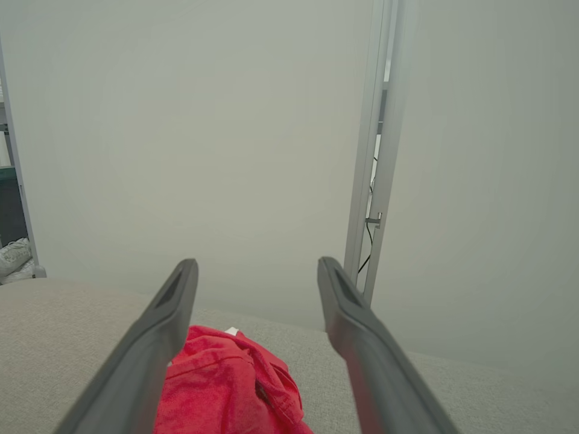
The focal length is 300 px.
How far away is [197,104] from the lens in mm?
664

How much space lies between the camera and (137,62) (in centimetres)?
66.8

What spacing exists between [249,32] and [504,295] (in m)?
0.72

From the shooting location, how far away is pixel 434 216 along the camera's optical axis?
0.61 metres

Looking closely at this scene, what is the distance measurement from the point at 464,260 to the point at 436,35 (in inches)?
16.20

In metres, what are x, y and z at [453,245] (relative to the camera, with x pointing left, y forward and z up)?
(-0.318, 0.616, -0.057)

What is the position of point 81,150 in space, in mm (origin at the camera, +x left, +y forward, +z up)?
(554, 743, 178)

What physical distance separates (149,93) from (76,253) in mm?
527

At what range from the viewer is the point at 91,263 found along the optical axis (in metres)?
0.82

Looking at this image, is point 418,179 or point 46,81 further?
point 46,81

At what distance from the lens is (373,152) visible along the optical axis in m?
0.62

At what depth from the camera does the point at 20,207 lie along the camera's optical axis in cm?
131.2

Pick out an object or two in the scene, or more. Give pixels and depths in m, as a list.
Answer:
- red garment (224, 386): 0.183 m

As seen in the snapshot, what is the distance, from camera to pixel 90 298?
455 mm

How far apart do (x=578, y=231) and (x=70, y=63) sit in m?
1.13

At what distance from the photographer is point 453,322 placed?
644mm

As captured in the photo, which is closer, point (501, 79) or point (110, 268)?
point (501, 79)

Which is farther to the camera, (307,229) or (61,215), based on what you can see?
(61,215)
